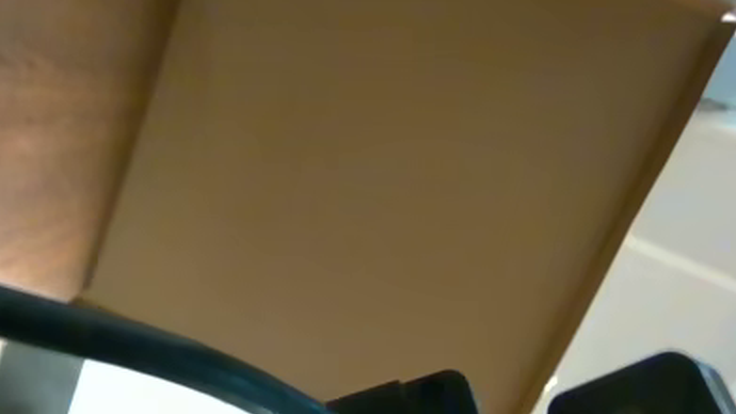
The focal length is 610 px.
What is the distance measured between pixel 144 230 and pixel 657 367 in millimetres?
973

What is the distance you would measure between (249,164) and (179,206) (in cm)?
14.0

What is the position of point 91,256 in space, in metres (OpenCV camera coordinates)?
(-0.459, 0.083, 0.987)

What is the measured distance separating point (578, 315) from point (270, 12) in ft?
2.232

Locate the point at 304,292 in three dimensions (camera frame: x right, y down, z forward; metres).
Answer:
(-0.108, 0.144, 1.014)

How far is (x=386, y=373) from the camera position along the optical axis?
3.362 ft

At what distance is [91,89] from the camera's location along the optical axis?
2.499 ft

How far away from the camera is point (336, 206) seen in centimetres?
98.8

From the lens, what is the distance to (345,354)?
1024mm

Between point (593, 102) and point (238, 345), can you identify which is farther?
point (238, 345)

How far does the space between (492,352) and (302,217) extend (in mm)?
387

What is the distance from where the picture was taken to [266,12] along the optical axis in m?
0.952

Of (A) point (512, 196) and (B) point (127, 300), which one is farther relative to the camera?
(B) point (127, 300)

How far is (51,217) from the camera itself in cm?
78.7

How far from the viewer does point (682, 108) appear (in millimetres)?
935

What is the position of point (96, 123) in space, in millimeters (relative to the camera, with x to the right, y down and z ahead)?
(-364, -111, 812)

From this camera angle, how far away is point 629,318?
7.080ft

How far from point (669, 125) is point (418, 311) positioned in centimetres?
47.3

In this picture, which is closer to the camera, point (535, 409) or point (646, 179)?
point (646, 179)

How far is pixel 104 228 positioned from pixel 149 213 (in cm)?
7.7

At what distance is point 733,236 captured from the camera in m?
2.096
